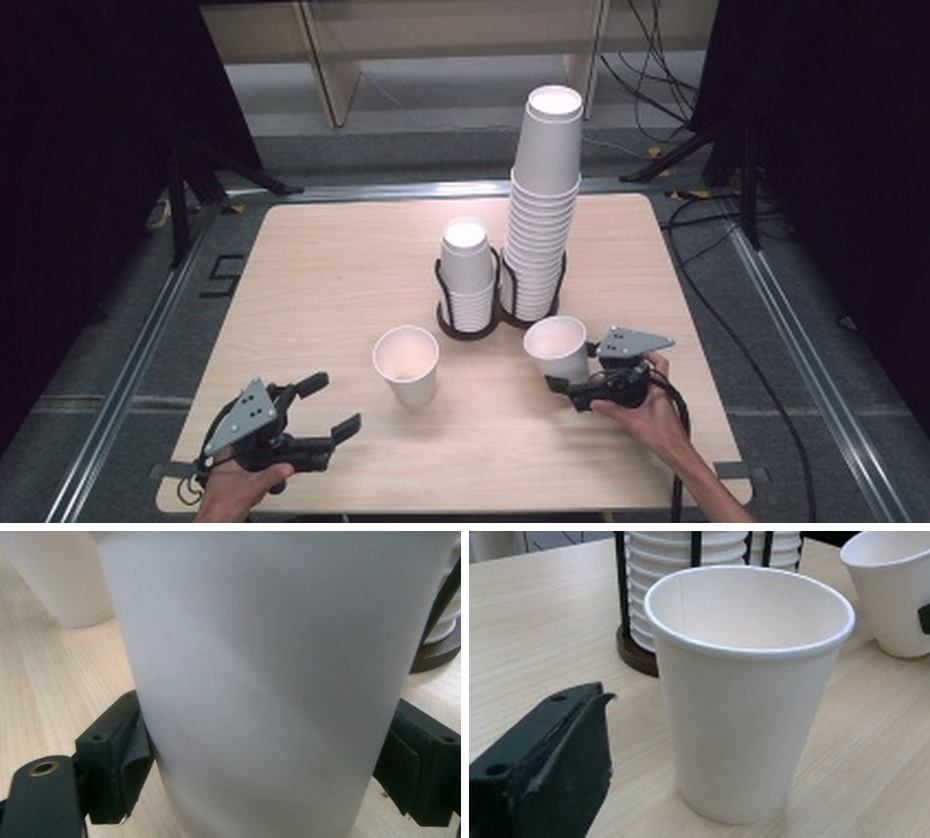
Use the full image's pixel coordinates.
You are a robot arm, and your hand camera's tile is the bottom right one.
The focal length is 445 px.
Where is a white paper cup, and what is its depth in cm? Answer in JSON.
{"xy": [751, 686], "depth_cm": 16.2}
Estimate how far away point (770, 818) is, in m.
0.225
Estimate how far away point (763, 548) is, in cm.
35.4
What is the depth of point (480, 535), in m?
1.306
